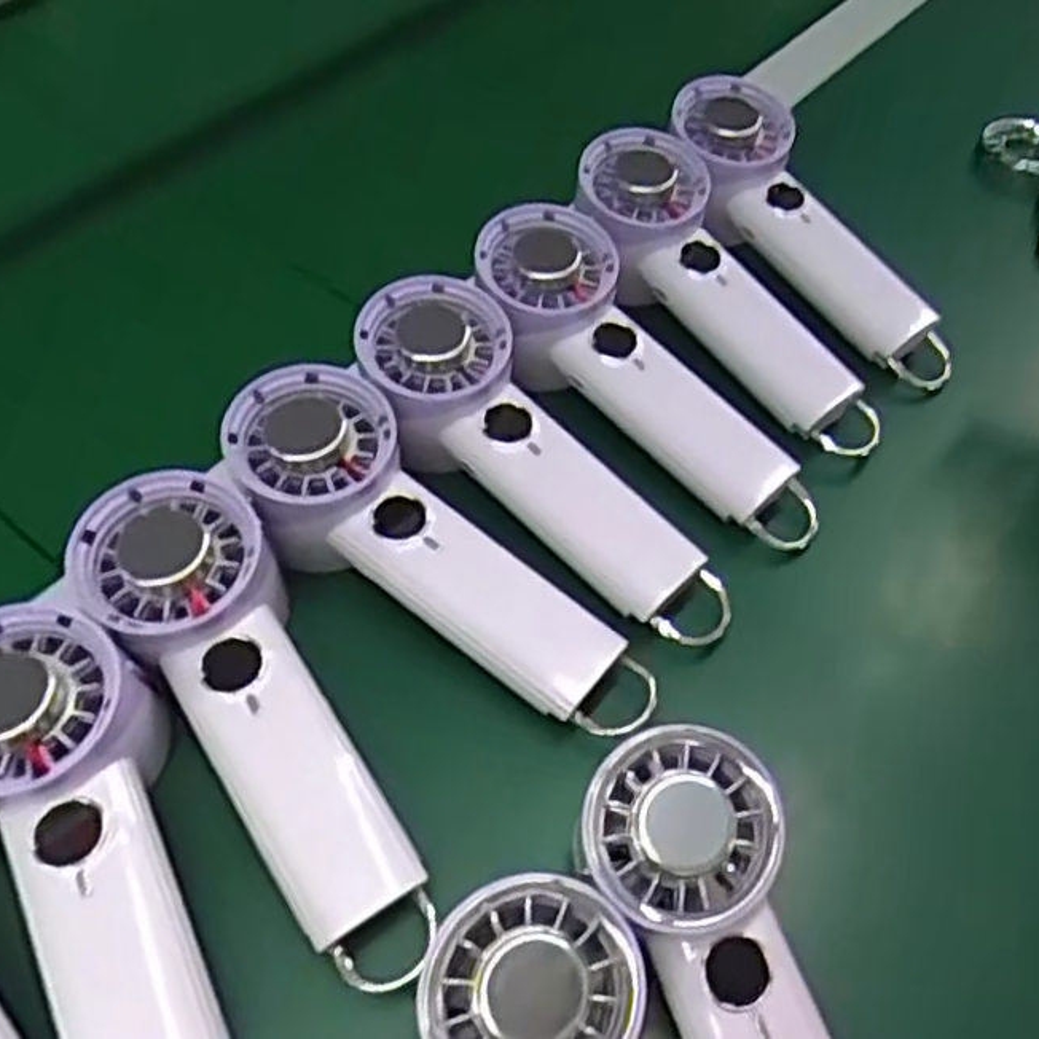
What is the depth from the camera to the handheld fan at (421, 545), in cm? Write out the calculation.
Edges: (255, 377), (616, 737)
Real span across the view ≈ 20.2 cm
Apparent span = √((616 - 255)² + (737 - 377)²) = 510 px
Focal length ≈ 1030 px
Depth = focal length · real span / apparent span = 1030 · 20.2 / 510 = 40.8 cm
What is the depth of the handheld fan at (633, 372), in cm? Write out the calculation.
Edges: (506, 208), (790, 553)
Real span across the view ≈ 20.1 cm
Apparent span = √((790 - 506)² + (553 - 208)²) = 447 px
Depth = focal length · real span / apparent span = 1030 · 20.1 / 447 = 46.3 cm
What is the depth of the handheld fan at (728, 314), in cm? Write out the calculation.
Edges: (610, 130), (844, 457)
Real span across the view ≈ 19.4 cm
Apparent span = √((844 - 610)² + (457 - 130)²) = 402 px
Depth = focal length · real span / apparent span = 1030 · 19.4 / 402 = 49.7 cm
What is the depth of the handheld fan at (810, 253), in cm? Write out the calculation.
Edges: (699, 78), (928, 393)
Real span across the view ≈ 19.7 cm
Apparent span = √((928 - 699)² + (393 - 78)²) = 389 px
Depth = focal length · real span / apparent span = 1030 · 19.7 / 389 = 52.2 cm
